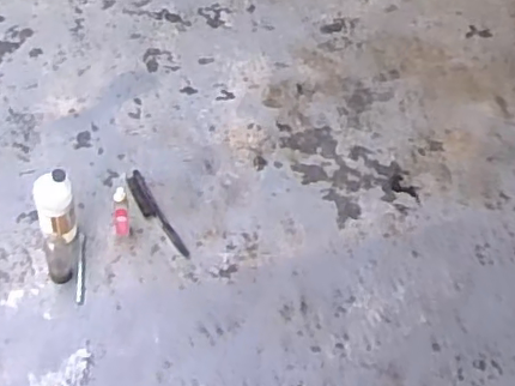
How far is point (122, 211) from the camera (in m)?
1.645
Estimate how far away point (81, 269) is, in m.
1.661
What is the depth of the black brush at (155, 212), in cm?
177.4
